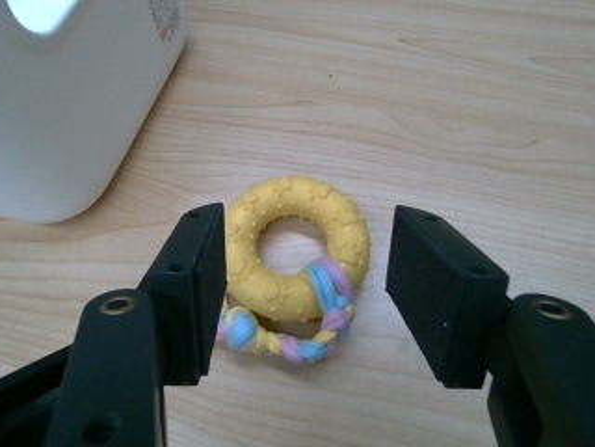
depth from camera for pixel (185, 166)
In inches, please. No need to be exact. Pixel (185, 166) sits about 9 in away.
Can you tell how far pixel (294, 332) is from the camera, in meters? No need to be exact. 0.18 m or so.
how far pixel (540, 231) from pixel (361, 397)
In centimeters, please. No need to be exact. About 11 cm.
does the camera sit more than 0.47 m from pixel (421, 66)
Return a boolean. False
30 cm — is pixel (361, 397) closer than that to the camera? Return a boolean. True
